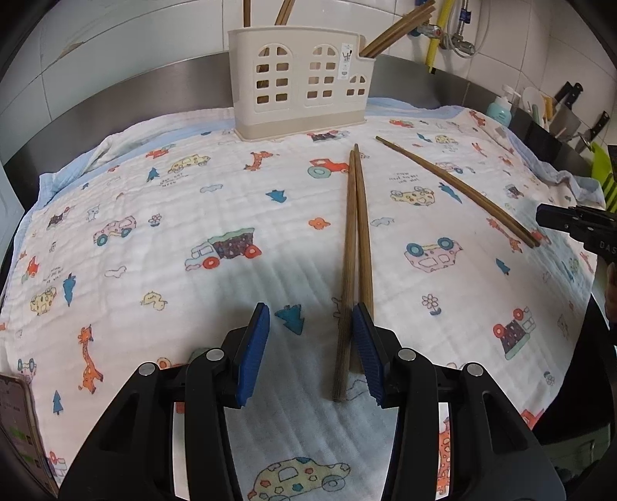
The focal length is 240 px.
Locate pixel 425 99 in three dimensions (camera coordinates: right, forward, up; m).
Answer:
(0.282, 0.451, 0.369)

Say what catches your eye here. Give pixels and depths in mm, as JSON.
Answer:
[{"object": "beige utensil holder", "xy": [297, 83], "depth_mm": 225}, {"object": "cartoon-print cloth", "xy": [193, 216], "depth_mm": 174}]

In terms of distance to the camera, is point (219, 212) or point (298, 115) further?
point (298, 115)

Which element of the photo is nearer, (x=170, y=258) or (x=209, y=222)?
(x=170, y=258)

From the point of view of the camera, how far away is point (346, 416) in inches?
3.74

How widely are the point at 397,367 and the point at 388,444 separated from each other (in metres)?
0.061

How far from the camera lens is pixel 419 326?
0.128 m

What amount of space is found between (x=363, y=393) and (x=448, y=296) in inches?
3.45

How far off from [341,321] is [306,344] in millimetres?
23

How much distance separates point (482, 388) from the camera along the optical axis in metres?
0.050

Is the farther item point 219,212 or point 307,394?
point 219,212

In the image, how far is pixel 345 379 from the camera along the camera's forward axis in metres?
0.106

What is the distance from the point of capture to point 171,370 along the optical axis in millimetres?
68

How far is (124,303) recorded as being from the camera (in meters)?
0.120

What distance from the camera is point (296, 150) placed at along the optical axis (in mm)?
246

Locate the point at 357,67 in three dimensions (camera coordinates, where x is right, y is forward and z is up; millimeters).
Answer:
(60, 239, 238)

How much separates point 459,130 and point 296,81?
374mm

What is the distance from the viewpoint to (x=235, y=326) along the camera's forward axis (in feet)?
0.401
